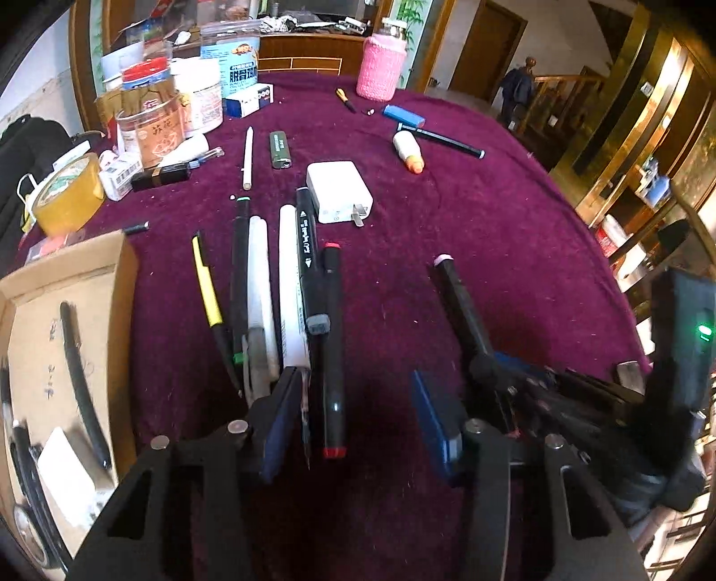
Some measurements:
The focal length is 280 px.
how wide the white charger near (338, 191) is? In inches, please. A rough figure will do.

2

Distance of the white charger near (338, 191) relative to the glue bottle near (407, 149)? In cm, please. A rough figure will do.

15

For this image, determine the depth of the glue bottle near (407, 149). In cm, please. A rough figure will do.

30

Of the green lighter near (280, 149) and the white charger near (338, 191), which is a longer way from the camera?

green lighter

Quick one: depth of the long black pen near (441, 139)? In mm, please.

359

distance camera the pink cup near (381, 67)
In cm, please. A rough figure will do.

37

